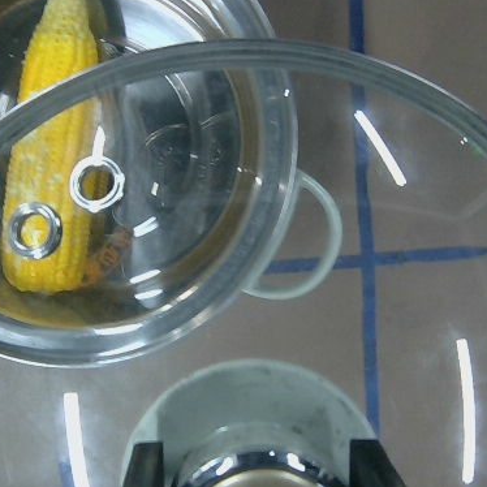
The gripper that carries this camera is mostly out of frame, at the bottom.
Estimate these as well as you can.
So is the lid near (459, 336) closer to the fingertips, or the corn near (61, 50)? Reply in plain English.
Weighing the lid near (459, 336) against the corn near (61, 50), the one closer to the hand is the corn.

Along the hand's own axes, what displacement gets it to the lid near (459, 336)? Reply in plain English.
The TCP reaches the lid near (459, 336) after a tool-frame translation of 6.8 inches right, 1.4 inches down and 11.6 inches forward.

